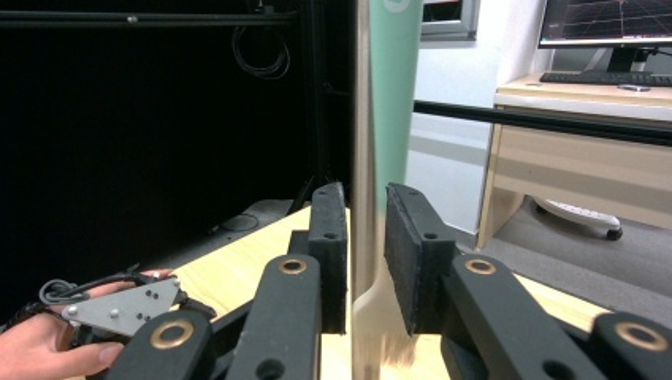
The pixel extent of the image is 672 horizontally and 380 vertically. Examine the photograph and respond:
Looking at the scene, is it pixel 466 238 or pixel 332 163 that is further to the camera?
pixel 332 163

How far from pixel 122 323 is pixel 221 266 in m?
0.301

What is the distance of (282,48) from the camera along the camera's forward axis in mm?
1607

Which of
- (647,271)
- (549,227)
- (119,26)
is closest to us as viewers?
(119,26)

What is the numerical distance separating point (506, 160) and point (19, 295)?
189.2 centimetres

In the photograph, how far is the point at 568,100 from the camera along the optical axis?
114.9cm

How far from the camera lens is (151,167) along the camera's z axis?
4.605 ft

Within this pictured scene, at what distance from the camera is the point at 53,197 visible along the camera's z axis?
118.6cm

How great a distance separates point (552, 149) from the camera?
4.226ft

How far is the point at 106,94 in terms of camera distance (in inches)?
47.90

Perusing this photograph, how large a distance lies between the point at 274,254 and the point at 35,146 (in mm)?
1035

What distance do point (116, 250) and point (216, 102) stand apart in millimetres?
751

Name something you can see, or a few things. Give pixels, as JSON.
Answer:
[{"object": "thin utensil", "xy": [362, 159]}]

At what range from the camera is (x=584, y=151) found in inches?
48.12

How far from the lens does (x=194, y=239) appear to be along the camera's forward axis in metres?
1.655

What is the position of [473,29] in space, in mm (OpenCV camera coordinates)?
(522, -608, 1298)

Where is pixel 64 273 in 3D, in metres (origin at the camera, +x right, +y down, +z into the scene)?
(-1.019, 0.315, 1.284)

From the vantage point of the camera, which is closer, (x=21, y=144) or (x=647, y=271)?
(x=21, y=144)
